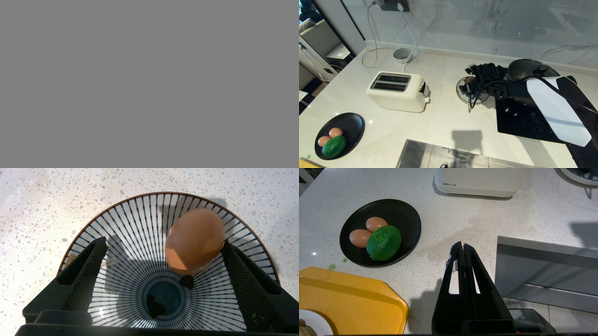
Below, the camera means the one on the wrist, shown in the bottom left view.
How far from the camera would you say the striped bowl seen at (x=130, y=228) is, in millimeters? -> 136 mm
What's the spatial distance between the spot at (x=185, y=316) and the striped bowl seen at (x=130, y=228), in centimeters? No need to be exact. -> 9 cm
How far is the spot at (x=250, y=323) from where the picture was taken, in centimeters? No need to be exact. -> 8 cm
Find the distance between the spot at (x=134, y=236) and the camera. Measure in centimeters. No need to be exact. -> 14 cm
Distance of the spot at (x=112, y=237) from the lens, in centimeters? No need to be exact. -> 13 cm
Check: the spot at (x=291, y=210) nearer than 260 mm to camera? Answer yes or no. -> yes
